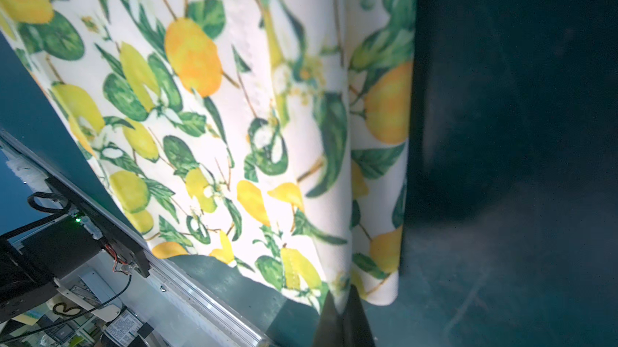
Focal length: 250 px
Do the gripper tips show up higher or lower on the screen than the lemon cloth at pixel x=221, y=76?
Lower
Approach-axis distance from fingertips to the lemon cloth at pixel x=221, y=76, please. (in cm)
About 2.8 cm
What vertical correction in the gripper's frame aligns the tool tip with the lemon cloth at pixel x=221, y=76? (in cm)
Up by 7.4 cm
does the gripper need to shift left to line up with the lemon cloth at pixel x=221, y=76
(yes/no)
Yes
